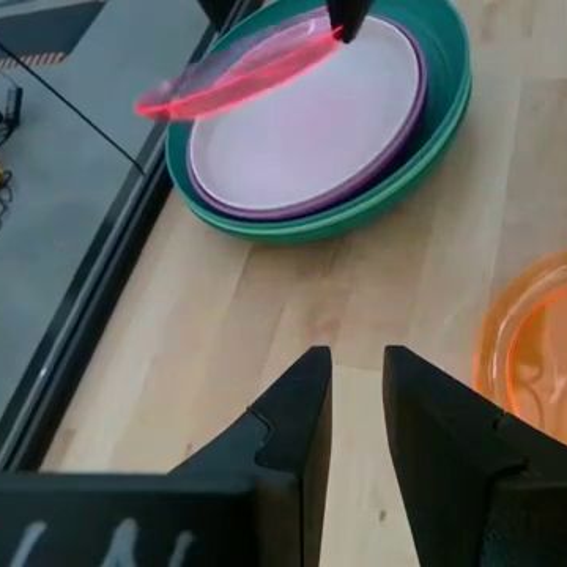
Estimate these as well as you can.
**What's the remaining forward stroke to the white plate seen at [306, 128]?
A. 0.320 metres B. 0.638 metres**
A

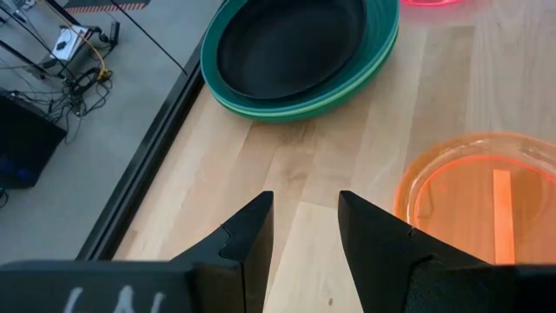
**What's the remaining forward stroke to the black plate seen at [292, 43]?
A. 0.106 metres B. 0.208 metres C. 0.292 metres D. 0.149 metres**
C

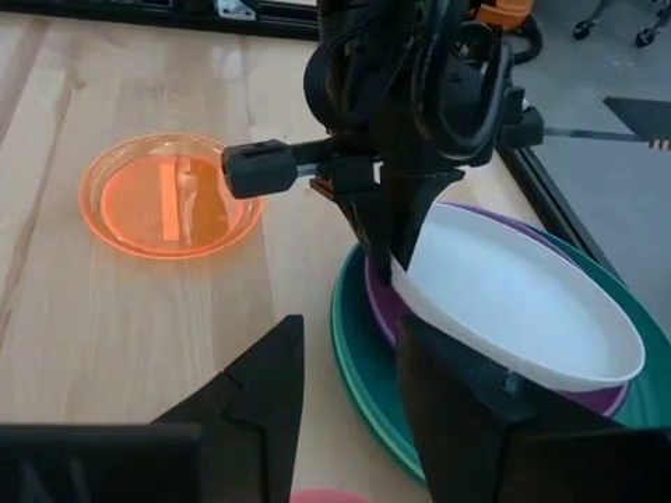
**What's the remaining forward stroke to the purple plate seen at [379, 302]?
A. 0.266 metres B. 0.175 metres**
B

